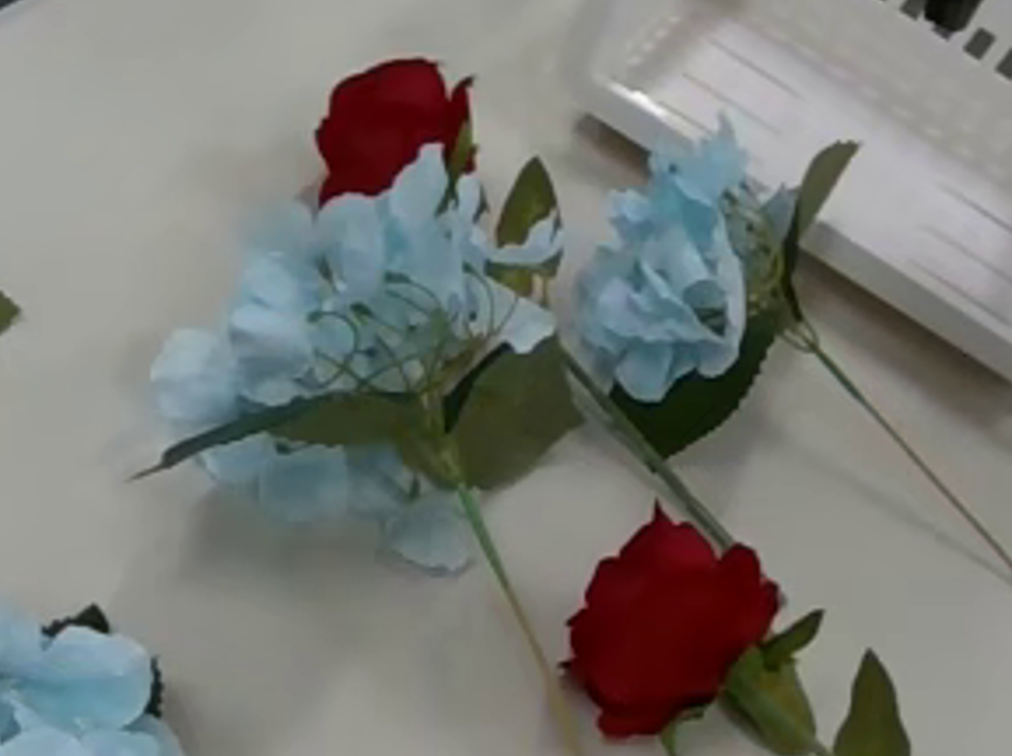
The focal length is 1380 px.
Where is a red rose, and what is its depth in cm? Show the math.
Position in the image: (667, 624)
Opposite edges: (595, 704), (721, 554)
Apparent size = sqrt((721 - 595)^2 + (704 - 554)^2) = 196 px
Actual size: about 7.4 cm
Distance = focal length * actual size / apparent size = 1380 * 7.4 / 196 = 52.1 cm
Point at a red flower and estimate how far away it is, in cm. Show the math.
Position in the image: (372, 127)
Opposite edges: (316, 133), (466, 124)
Apparent size = sqrt((466 - 316)^2 + (133 - 124)^2) = 150 px
Actual size: about 7.0 cm
Distance = focal length * actual size / apparent size = 1380 * 7.0 / 150 = 64.4 cm
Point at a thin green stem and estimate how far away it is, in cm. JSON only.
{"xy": [565, 726], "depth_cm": 52.2}
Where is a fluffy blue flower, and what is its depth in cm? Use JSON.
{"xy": [404, 292], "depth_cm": 49.5}
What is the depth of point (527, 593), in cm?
55.7
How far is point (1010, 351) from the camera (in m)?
0.740
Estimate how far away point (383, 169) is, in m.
0.622
